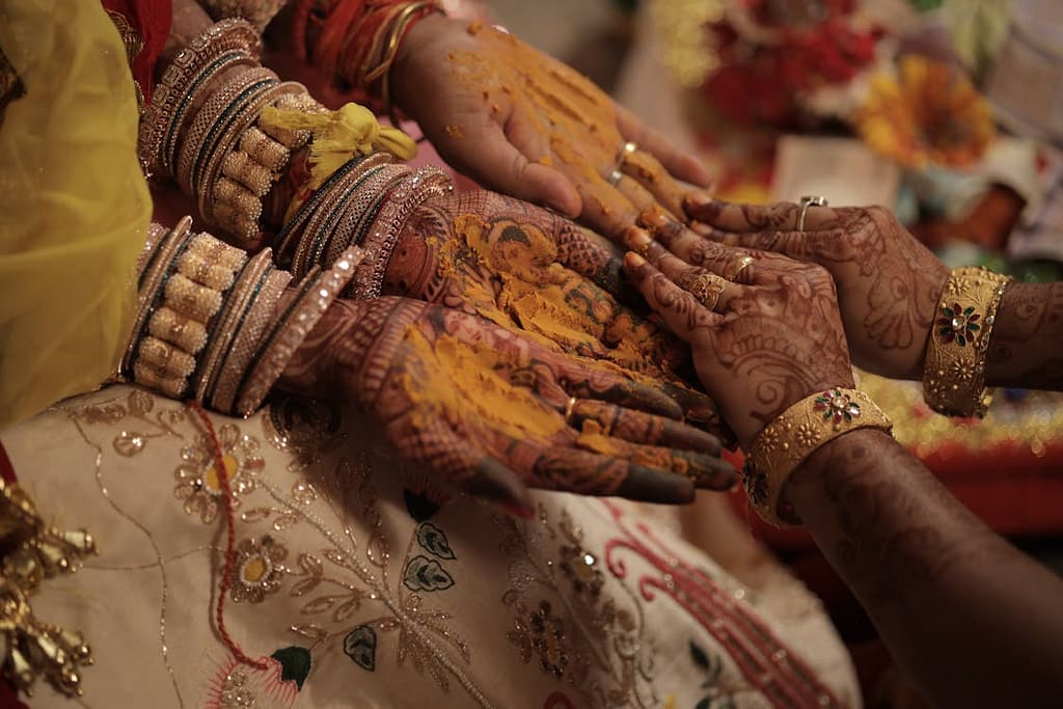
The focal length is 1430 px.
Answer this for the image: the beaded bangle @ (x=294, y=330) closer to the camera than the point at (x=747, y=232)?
Yes

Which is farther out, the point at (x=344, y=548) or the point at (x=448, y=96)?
point at (x=448, y=96)

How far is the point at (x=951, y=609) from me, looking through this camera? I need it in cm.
47.6

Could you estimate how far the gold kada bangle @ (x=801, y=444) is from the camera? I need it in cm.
52.9

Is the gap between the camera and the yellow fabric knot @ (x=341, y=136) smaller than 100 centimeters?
Yes

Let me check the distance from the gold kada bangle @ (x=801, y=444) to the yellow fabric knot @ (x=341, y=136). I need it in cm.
21.6

